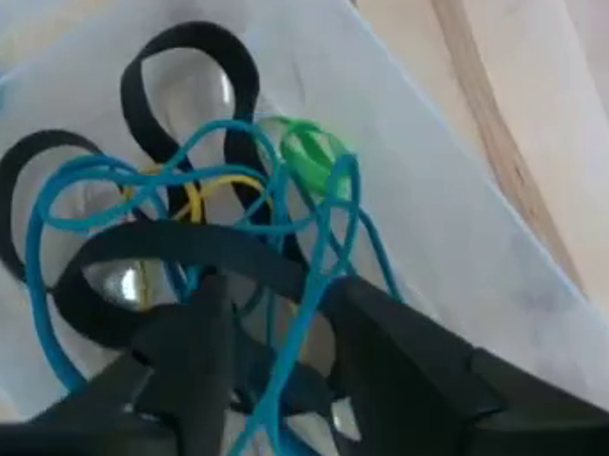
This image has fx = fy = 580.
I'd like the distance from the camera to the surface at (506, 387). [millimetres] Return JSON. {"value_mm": 70}
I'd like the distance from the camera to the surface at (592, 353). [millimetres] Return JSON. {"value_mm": 237}
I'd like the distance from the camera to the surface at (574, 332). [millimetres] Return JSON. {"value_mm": 237}
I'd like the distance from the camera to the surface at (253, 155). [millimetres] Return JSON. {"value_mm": 193}
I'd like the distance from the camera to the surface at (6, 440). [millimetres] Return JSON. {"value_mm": 34}
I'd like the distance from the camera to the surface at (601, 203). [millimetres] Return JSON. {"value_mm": 246}
